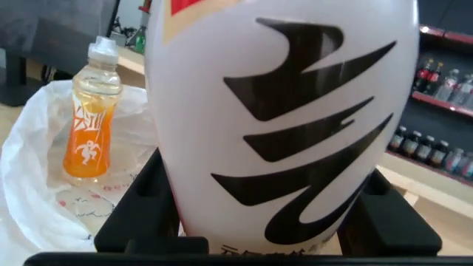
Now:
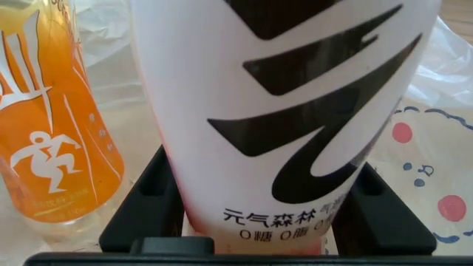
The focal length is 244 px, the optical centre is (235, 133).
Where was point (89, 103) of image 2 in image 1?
[108, 136]
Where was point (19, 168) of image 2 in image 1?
[78, 151]
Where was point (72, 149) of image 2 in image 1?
[97, 150]
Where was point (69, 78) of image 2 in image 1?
[107, 126]
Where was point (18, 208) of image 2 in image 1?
[65, 167]
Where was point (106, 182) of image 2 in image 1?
[101, 168]
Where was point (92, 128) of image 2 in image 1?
[106, 145]
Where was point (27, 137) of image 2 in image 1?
[86, 141]
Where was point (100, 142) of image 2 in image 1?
[106, 151]
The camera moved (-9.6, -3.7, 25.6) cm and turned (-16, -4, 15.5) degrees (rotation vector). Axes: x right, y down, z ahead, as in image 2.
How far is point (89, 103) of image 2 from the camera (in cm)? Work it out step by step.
In image 1: (108, 136)
Lens distortion: small
With the camera's turn undone = (108, 136) rotated by (16, 4, -15.5) degrees = (123, 100)
Parallax in x = 123 - 89 = 34 px
Pixels from centre = 123 - 235 = -112 px
Depth = (focal length * move right - pixels from centre * move ahead) / parallax = (244 * (-9.6) - (-112) * 25.6) / 34 = (-2342.4 - (-2867.2)) / 34 = 524.8 / 34 = 15.4 cm
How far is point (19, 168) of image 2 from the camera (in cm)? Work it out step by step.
In image 1: (78, 151)
Lens distortion: small
With the camera's turn undone = (78, 151) rotated by (16, 4, -15.5) degrees = (103, 121)
Parallax in x = 103 - 19 = 84 px
Pixels from centre = 103 - 235 = -132 px
Depth = (focal length * move right - pixels from centre * move ahead) / parallax = (244 * (-9.6) - (-132) * 25.6) / 84 = (-2342.4 - (-3379.2)) / 84 = 1036.8 / 84 = 12.3 cm
